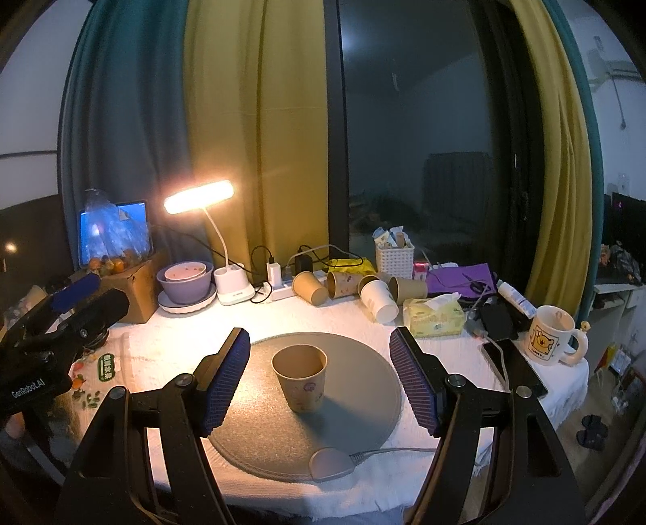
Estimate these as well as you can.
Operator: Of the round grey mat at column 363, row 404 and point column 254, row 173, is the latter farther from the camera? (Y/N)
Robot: Y
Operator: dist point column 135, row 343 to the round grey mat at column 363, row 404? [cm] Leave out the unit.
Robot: 49.6
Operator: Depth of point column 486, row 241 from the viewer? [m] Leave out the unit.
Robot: 1.071
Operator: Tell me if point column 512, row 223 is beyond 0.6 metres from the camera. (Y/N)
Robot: Y
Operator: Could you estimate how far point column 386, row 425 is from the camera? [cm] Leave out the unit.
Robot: 28.1
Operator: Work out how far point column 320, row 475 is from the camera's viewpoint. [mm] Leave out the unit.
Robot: 209
